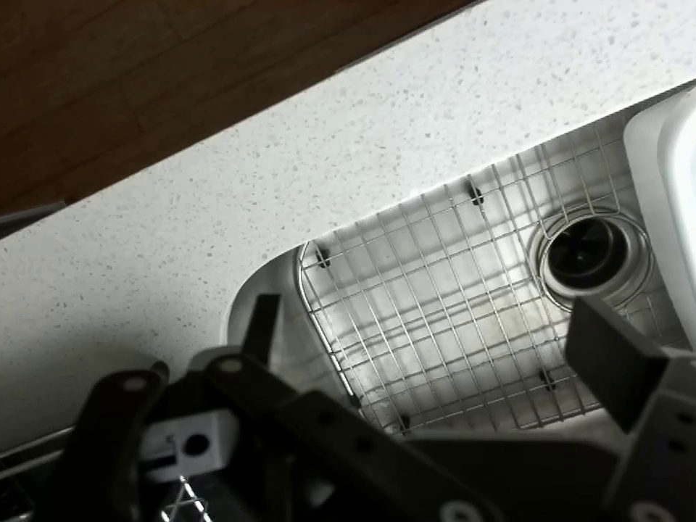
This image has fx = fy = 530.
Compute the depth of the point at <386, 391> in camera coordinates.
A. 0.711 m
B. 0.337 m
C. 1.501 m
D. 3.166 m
A. 0.711 m
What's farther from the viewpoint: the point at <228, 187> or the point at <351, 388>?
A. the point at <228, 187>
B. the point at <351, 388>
B. the point at <351, 388>
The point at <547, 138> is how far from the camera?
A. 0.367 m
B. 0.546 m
A. 0.367 m
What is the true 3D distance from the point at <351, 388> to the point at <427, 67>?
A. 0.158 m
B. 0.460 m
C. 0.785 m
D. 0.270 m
B. 0.460 m
